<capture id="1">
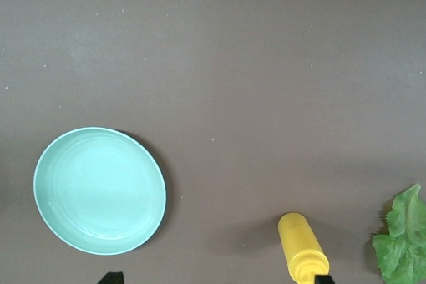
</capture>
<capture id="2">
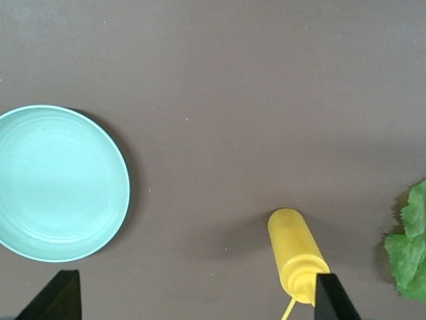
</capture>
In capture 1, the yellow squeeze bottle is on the right.
